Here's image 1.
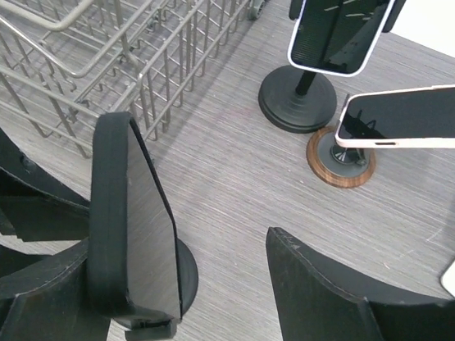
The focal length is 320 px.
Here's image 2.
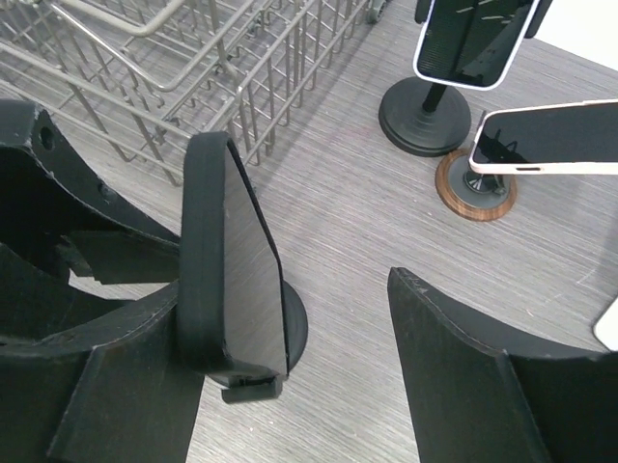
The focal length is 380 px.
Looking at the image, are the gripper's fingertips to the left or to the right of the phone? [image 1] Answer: left
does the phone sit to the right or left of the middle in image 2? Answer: right
